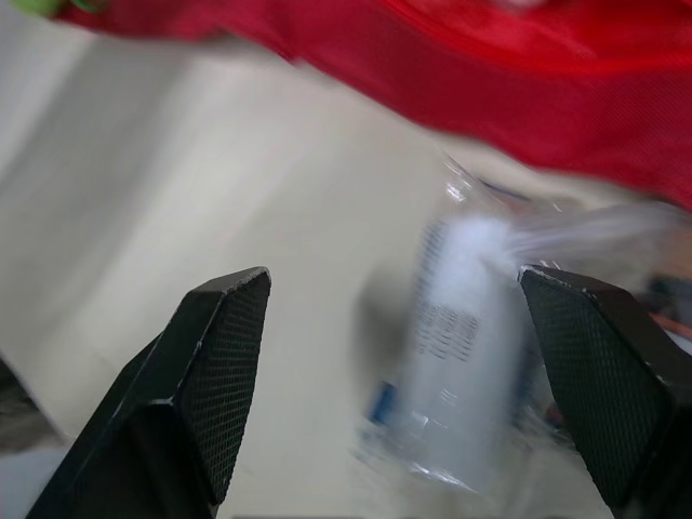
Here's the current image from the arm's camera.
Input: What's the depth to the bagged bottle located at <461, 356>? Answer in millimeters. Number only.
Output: 115
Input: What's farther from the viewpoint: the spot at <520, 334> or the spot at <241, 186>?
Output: spot at <241, 186>
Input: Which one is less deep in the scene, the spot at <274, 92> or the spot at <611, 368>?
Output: spot at <611, 368>
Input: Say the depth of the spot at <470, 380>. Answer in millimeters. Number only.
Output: 113
